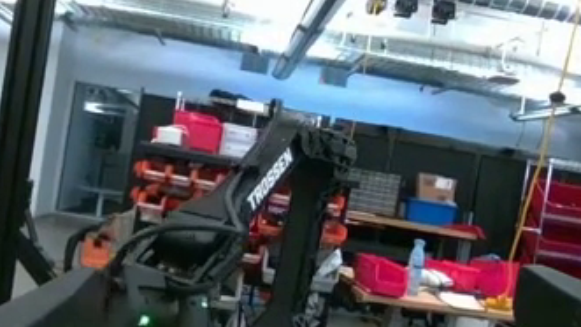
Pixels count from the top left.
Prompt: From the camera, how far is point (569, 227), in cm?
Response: 439.8

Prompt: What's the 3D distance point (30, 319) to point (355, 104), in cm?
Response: 498.8

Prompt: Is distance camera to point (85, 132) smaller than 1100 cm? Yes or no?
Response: yes

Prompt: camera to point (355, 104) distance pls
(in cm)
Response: 500.3

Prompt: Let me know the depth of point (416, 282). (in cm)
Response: 234.8

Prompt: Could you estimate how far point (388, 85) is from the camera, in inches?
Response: 199.0

